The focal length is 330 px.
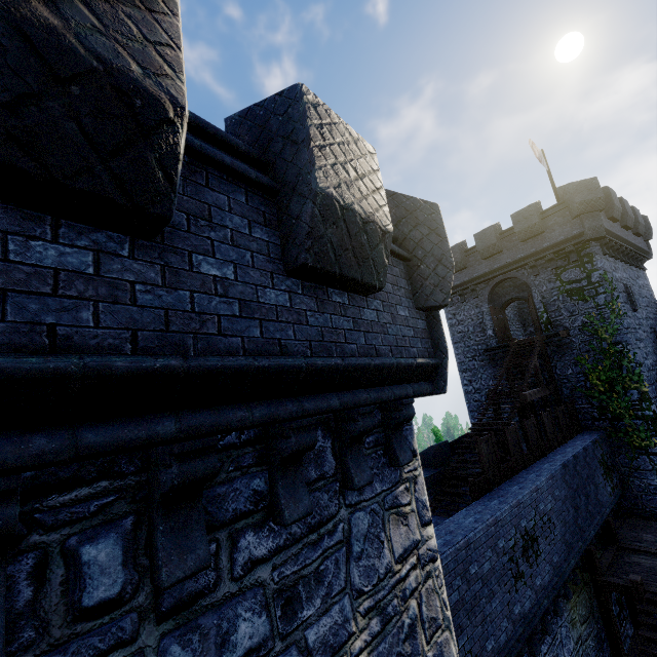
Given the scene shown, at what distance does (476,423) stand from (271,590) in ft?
48.6

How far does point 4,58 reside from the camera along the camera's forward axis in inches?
54.9

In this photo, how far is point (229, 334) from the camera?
94.8 inches

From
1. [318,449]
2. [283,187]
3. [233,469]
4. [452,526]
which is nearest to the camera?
[233,469]

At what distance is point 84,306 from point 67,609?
1.63 meters

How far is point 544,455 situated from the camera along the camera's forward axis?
13797 mm

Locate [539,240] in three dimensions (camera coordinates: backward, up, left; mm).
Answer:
(-19312, 5160, -12402)

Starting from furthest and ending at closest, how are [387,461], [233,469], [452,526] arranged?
[452,526] → [387,461] → [233,469]

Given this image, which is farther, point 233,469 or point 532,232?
point 532,232

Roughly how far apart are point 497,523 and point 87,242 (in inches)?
417

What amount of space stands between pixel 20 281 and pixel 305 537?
2.91 meters

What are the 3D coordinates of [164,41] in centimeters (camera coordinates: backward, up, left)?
(-197, 172, 98)

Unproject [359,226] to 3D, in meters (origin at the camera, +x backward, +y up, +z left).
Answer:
(-3.37, 1.05, -0.32)

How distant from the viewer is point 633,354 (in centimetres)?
1628

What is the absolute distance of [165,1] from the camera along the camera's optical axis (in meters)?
2.05

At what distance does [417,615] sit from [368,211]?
15.7 ft

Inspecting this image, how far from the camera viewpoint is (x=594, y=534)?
41.9 ft

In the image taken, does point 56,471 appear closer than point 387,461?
Yes

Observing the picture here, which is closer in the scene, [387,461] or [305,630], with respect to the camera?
[305,630]

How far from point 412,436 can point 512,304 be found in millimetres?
27255

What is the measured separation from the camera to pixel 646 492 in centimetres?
1586

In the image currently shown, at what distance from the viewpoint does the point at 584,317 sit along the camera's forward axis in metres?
17.8

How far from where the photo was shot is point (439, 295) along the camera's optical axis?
16.9 feet
